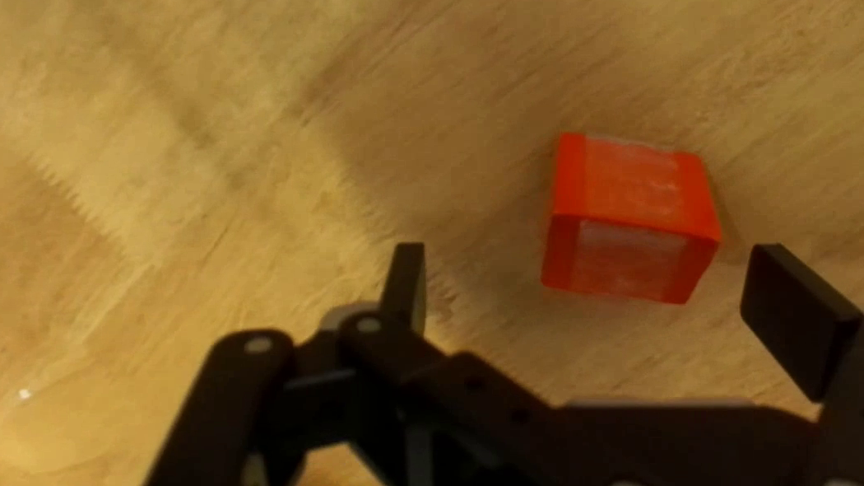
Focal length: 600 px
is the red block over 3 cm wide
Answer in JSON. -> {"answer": true}
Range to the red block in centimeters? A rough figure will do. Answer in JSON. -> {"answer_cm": 14}
